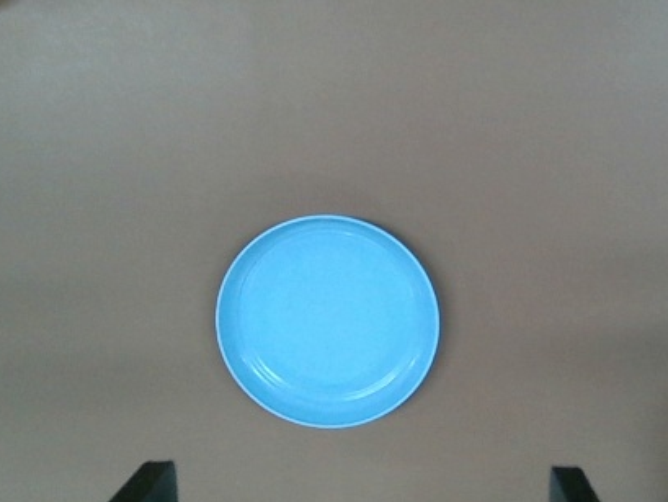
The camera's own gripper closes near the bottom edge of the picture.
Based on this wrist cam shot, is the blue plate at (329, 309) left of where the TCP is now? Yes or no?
yes
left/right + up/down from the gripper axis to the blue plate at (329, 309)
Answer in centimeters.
It's 5.9 cm left and 4.1 cm down in the gripper's frame.
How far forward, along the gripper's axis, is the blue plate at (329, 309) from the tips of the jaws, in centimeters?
I'd say 40.9 cm.
